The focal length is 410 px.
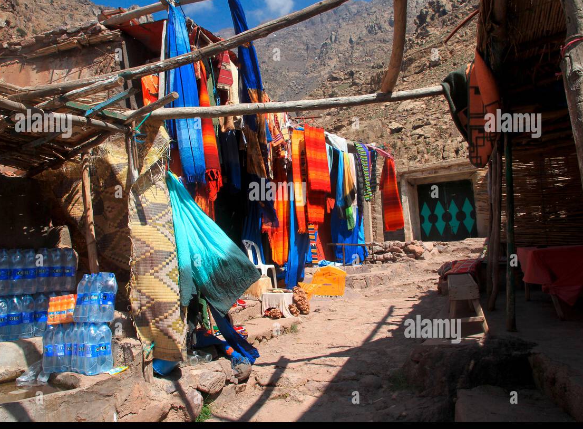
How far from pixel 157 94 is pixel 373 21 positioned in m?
68.0

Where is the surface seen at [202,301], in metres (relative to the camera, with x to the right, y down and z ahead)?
(-0.98, 0.95, 4.46)

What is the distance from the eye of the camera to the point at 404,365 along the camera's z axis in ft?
14.1

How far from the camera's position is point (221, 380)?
13.6 ft

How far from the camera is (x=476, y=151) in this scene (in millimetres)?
4722

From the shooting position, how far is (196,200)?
553cm

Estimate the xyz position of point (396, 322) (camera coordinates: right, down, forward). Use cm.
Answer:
(162, 168, 641)

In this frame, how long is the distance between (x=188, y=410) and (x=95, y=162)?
2705mm

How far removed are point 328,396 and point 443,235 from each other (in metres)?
11.2

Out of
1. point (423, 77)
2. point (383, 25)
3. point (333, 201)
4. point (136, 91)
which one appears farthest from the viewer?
point (383, 25)

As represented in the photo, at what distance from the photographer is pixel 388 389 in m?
4.11

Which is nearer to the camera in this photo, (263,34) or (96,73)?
(263,34)

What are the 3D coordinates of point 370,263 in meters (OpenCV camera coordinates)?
(2.14, 1.34, 11.29)

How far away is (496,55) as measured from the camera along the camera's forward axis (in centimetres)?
386

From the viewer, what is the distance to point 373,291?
9.13m

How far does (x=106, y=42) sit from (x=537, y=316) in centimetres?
709

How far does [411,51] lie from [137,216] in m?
25.2

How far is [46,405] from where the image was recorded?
2825mm

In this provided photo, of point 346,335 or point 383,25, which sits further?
point 383,25

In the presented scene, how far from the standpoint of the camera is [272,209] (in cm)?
823

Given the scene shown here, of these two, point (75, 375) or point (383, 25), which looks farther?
point (383, 25)

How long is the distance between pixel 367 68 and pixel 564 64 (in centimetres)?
3221
